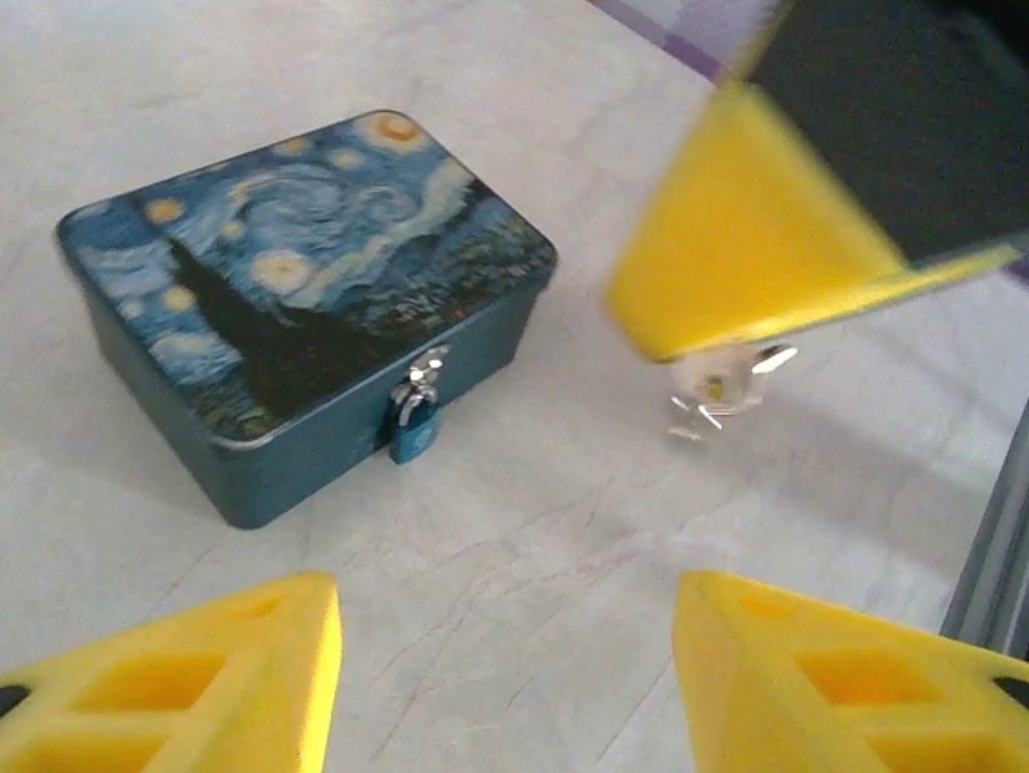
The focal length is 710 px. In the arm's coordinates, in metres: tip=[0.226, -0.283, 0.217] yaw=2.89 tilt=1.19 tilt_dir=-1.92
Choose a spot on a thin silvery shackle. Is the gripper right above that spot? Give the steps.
Thin silvery shackle: pixel (411, 399)
Going straight down, the gripper lands: below the picture
Gap right in the picture ≈ -0.003 m
Gap up in the picture ≈ 0.145 m
Picture right, in the arm's axes = (cos(yaw), sin(yaw)) = (cos(2.89), sin(2.89)) = (-0.969, 0.249)
Picture up, in the arm's axes = (-sin(yaw), cos(yaw)) = (-0.249, -0.969)
Move = gap right · picture right + gap up · picture up = -0.003 · (-0.969, 0.249) + 0.145 · (-0.249, -0.969) = (-0.033, -0.141) m
Goal = tip + move = (0.226, -0.283) + (-0.033, -0.141) = (0.193, -0.424) m
Length of the move = √((-0.033)² + (-0.141)²) = 0.145 m
Lined up (within 0.02 m)? 0.145 ≥ 0.02, so no
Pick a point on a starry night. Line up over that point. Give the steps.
Starry night: pixel (297, 276)
Going straight down, the gripper lands: below the picture
Gap right in the picture ≈ -0.055 m
Gap up in the picture ≈ 0.172 m
Picture right, in the arm's axes = (cos(yaw), sin(yaw)) = (cos(2.89), sin(2.89)) = (-0.969, 0.249)
Picture up, in the arm's axes = (-sin(yaw), cos(yaw)) = (-0.249, -0.969)
Move = gap right · picture right + gap up · picture up = -0.055 · (-0.969, 0.249) + 0.172 · (-0.249, -0.969) = (0.010, -0.180) m
Goal = tip + move = (0.226, -0.283) + (0.010, -0.180) = (0.236, -0.463) m
Length of the move = √(0.010² + (-0.180)²) = 0.180 m
Lined up already (within 0.02 m)? 0.180 ≥ 0.02, so no
